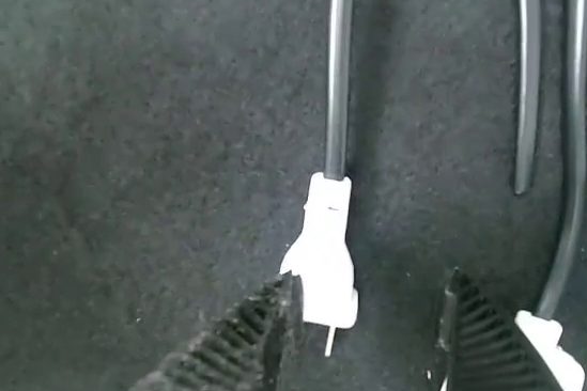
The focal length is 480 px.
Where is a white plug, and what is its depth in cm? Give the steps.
Position in the image: (319, 257)
Opposite edges: (312, 175), (321, 324)
Size in pixels = √((321 − 312)² + (324 − 175)²) = 149 px
Actual size ≈ 4.0 cm
Depth = focal length × actual size / size in pixels = 480 × 4.0 / 149 = 12.9 cm
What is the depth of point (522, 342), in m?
0.10
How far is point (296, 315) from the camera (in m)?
0.12
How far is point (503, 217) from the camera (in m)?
0.13
